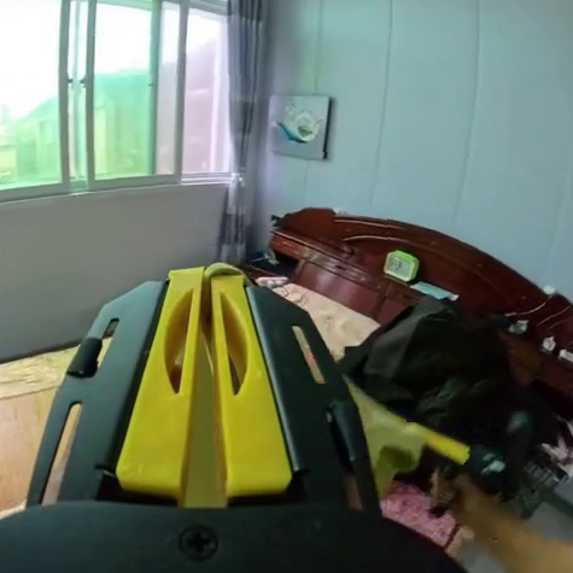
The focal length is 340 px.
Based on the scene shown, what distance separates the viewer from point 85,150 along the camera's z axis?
1.783 m

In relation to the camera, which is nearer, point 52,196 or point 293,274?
point 52,196

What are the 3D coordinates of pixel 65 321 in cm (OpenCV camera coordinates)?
(-150.6, 25.8, 200.3)

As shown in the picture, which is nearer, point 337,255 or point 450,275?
point 450,275

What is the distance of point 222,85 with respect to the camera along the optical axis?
2.365 metres

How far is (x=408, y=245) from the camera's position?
2.041 metres

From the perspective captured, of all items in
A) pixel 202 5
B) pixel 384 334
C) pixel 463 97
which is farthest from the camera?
pixel 202 5

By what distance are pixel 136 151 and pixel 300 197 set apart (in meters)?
1.265

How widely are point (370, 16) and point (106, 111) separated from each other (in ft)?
6.032

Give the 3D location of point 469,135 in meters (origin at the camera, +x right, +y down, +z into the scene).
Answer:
(1.043, -0.787, 1.660)

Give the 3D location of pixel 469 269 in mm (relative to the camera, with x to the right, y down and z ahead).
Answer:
(1037, -85, 1813)

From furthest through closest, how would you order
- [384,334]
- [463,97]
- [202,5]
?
[202,5]
[463,97]
[384,334]

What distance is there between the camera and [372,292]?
2.094m

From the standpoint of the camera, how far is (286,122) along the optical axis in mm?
2456

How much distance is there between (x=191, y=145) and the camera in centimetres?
240.2

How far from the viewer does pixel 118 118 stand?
1.907 m

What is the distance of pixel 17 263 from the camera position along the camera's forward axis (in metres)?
1.620

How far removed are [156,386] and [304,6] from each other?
2.832 metres

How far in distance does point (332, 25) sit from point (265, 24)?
628mm

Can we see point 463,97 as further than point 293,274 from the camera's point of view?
No

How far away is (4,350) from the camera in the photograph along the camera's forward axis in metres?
1.707

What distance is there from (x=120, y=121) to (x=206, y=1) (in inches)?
46.51

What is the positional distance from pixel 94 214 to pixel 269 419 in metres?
2.261
